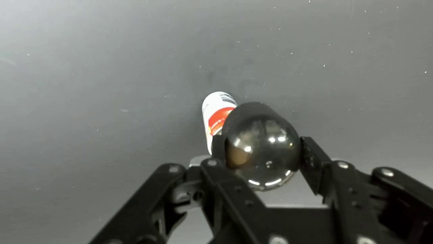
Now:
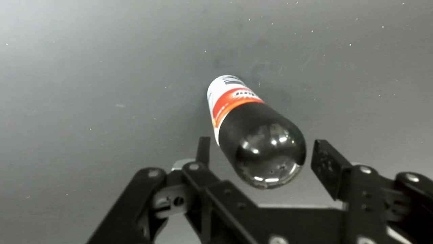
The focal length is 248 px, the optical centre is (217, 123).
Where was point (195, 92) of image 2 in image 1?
[189, 101]
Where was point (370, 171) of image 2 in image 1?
on the gripper
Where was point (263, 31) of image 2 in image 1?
[250, 51]
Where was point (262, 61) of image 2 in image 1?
[249, 77]
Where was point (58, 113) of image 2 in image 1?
[68, 115]
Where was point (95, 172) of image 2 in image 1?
[99, 168]
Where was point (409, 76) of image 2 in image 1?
[374, 94]
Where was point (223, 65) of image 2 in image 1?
[215, 79]
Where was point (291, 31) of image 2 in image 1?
[274, 52]
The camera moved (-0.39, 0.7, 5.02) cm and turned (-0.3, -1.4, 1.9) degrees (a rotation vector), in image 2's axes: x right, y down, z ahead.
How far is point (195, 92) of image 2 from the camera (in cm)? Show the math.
Match in image 1: (189, 101)
Lens distortion: small
Corrected for the turn = (189, 101) rotated by (0.3, 1.4, -1.9) degrees = (194, 101)
Parallax in y = 101 - 92 = 9 px, too small to triangulate
Depth by eye ~ 32.7 cm
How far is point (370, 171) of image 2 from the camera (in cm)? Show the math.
Match in image 1: it moves with the camera, so can't triangulate
Depth by eye ~ 12.0 cm
